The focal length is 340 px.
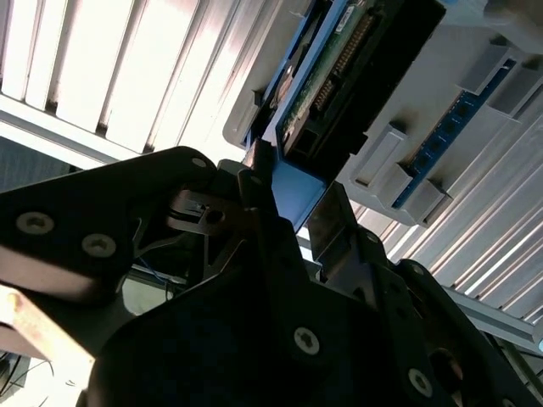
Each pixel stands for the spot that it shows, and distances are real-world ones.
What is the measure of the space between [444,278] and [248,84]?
29.5 centimetres

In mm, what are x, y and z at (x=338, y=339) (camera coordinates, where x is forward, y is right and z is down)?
(70, 14, 29)

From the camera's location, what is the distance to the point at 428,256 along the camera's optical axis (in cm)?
35.0

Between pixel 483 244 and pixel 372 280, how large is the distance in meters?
0.32

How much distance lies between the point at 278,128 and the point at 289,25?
0.405 ft

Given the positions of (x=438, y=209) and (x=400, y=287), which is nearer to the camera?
(x=400, y=287)

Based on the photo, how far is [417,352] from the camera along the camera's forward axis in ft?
0.24

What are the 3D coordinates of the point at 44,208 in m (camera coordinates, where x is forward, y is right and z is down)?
(0.067, -0.046, 0.001)

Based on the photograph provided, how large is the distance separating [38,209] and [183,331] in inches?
1.50

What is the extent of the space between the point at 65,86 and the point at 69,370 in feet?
0.83

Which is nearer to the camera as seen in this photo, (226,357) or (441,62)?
(226,357)

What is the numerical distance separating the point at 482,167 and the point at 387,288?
0.27 metres

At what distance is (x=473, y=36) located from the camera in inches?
9.52

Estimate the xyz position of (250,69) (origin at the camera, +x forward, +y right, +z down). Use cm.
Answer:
(25.1, -1.5, -9.9)

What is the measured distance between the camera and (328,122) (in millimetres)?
121

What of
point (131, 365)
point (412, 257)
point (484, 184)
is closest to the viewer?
point (131, 365)

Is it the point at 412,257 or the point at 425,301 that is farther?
the point at 412,257

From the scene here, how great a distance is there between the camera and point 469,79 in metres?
0.25

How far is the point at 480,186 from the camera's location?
31.0 centimetres

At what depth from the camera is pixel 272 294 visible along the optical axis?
70mm

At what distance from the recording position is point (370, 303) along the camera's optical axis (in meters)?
0.09

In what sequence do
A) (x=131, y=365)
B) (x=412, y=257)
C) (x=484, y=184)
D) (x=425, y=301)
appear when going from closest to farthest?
(x=131, y=365) → (x=425, y=301) → (x=484, y=184) → (x=412, y=257)

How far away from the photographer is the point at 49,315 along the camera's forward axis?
0.199 ft
